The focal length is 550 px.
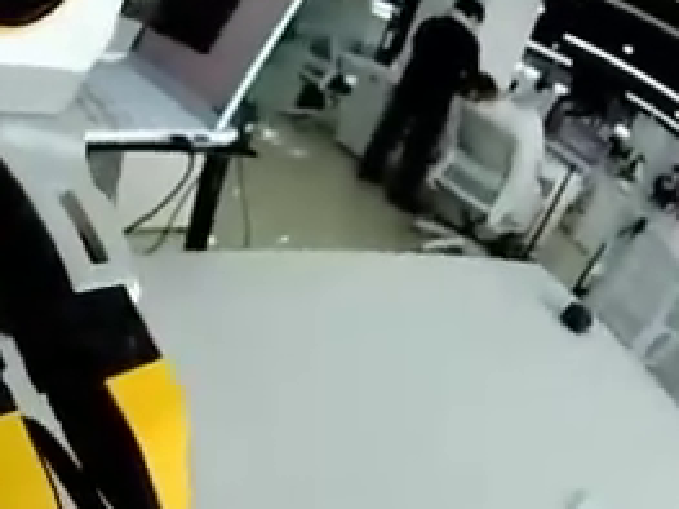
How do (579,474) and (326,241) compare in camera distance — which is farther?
(326,241)

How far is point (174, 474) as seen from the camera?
109 millimetres

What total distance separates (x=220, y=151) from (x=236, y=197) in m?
2.160

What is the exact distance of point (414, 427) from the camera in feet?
1.639

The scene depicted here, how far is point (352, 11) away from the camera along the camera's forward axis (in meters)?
5.052

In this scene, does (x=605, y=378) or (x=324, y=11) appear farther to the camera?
(x=324, y=11)

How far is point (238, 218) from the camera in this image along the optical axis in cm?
248.7

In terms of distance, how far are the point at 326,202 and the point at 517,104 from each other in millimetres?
1202

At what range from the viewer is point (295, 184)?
3.162 meters

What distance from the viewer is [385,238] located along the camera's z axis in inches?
116.12

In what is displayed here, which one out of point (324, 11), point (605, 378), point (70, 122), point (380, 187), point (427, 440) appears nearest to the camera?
point (70, 122)

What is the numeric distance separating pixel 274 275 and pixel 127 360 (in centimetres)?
52.7

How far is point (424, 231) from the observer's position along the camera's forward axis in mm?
3204

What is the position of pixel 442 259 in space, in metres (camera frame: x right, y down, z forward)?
(0.174, 0.002, 0.920)

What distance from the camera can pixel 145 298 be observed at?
50.6 cm

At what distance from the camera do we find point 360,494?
397mm

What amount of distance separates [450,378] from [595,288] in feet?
2.582

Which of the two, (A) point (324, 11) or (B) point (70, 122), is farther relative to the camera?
(A) point (324, 11)

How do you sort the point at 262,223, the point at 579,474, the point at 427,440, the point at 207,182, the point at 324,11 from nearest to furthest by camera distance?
the point at 427,440 → the point at 579,474 → the point at 207,182 → the point at 262,223 → the point at 324,11

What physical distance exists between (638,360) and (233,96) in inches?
37.33

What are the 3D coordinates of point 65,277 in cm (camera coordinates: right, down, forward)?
(-6.3, 0.4, 11.7)

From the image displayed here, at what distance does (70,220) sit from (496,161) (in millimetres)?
2760

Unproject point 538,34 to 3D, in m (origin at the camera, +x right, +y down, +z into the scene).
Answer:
(2.208, -2.397, 5.243)
